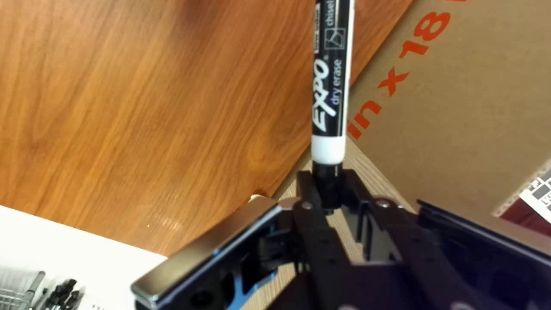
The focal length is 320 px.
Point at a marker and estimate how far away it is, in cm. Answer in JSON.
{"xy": [333, 15], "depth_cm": 12.9}
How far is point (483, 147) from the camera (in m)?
0.165
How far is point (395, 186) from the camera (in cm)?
20.7
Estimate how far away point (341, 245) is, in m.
0.095
